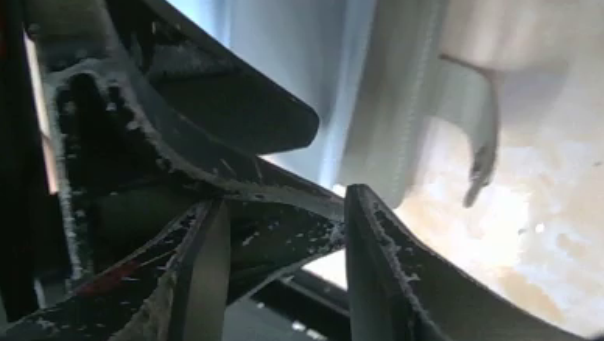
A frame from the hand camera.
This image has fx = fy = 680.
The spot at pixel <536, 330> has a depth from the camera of 7.5 cm.
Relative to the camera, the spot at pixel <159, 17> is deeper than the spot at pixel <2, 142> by 4.4 cm.
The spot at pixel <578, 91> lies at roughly 18.8 cm from the camera.
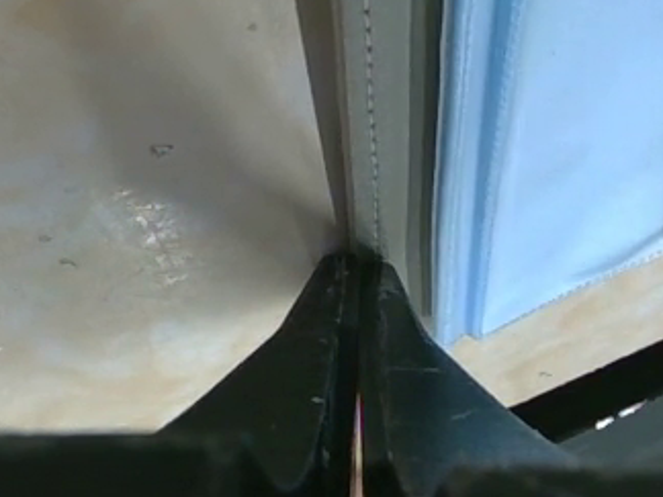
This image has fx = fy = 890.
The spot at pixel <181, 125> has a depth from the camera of 11.2 cm.
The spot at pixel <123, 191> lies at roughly 11.7 cm from the camera.
